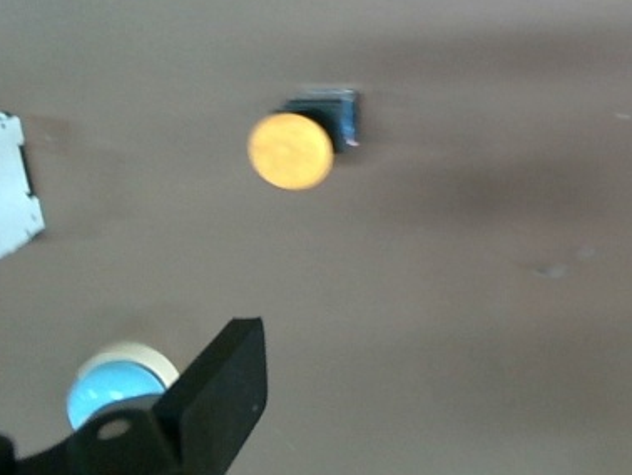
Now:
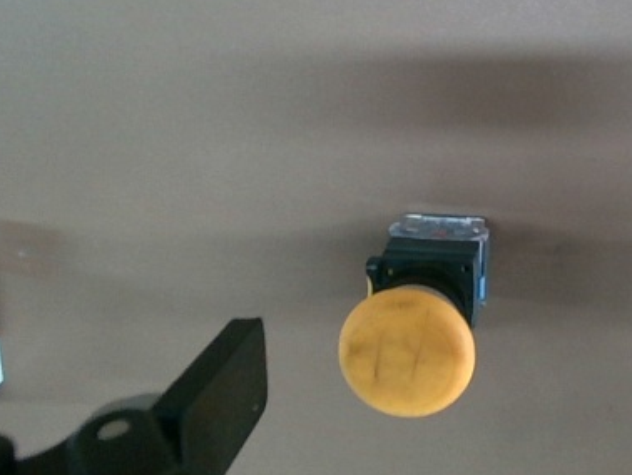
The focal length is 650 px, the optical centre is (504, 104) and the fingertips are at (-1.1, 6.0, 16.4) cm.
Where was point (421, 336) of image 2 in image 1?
[297, 139]
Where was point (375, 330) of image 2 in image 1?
[269, 137]
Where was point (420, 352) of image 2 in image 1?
[297, 148]
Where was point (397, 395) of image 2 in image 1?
[287, 174]
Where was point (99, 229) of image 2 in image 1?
[98, 117]
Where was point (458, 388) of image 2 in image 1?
[325, 170]
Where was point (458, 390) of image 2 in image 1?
[325, 171]
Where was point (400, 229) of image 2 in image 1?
[296, 97]
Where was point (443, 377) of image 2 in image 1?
[314, 163]
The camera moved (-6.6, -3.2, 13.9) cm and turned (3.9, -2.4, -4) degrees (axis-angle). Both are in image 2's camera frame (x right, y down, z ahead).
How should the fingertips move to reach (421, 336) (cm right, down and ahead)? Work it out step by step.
In image 1: (297, 139)
Lens distortion: small
Corrected for the turn = (297, 139) rotated by (-3.9, 2.4, 4) degrees = (322, 169)
Shift in y = 169 - 336 = -167 px
Pixels from centre = 169 - 104 = 65 px
Depth = (focal length × move down - pixels from centre × move ahead) / shift = (650 × (-3.2) - 65 × 13.9) / (-167) = (-2080 - 903.5) / (-167) = -2983.5 / (-167) = 17.9 cm
Right of the camera = (x - centre x) × depth / focal length = (421 - 504) × 17.9 / 650 = -2.3 cm
Down from the camera = (y - centre y) × depth / focal length = (336 - 104) × 17.9 / 650 = 6.4 cm
From the fingertips = (right, down, depth) - fingertips = (-2.3, 6.4, 17.9) - (-1.1, 6.0, 16.4) = (-1.2, 0.4, 1.5) cm
Between the fingers? maybe
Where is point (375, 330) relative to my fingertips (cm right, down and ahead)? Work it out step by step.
In image 1: (269, 137)
Lens distortion: small
Corrected for the turn = (269, 137) rotated by (-3.9, 2.4, 4) degrees = (295, 165)
Shift in y = 165 - 330 = -165 px
Pixels from centre = 165 - 104 = 61 px
Depth = (focal length × move down - pixels from centre × move ahead) / shift = (650 × (-3.2) - 61 × 13.9) / (-165) = (-2080 - 847.9) / (-165) = -2927.9 / (-165) = 17.7 cm
Right of the camera = (x - centre x) × depth / focal length = (375 - 504) × 17.7 / 650 = -3.5 cm
Down from the camera = (y - centre y) × depth / focal length = (330 - 104) × 17.7 / 650 = 6.2 cm
From the fingertips = (right, down, depth) - fingertips = (-3.5, 6.2, 17.7) - (-1.1, 6.0, 16.4) = (-2.4, 0.2, 1.3) cm
Between the fingers? maybe
